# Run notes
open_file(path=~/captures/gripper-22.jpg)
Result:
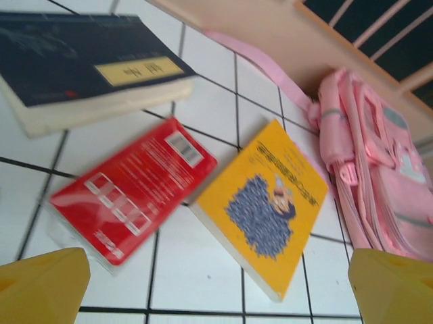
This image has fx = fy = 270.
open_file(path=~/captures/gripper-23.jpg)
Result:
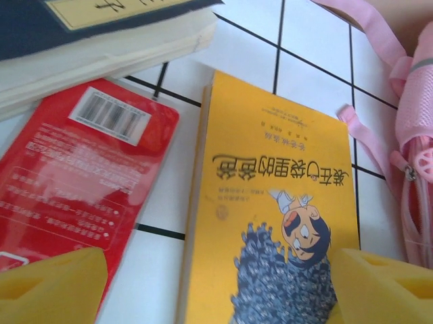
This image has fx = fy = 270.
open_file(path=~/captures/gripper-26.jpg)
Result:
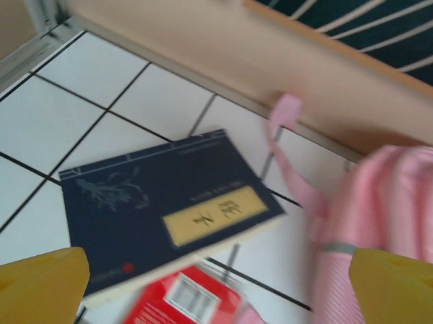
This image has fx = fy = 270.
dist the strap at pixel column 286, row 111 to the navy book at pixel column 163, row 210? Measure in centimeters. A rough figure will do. 21
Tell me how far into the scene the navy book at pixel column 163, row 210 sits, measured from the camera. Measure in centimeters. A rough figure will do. 25
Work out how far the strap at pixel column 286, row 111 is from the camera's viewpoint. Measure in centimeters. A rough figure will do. 35
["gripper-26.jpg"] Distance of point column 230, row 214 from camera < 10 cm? Nope.
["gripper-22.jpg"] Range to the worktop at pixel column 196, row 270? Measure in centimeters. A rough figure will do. 26
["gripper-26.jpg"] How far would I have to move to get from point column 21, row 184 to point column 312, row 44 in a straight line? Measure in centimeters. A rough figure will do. 33
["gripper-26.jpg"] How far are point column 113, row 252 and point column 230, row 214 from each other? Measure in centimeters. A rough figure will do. 11
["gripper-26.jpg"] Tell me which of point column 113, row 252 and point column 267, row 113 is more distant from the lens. point column 267, row 113
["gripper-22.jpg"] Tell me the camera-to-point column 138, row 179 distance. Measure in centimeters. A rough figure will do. 25
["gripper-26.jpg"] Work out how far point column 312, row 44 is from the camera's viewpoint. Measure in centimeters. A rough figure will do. 30
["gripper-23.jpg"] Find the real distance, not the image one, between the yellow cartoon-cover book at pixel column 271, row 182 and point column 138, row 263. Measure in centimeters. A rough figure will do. 10
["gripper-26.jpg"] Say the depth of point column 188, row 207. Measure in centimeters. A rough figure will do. 26
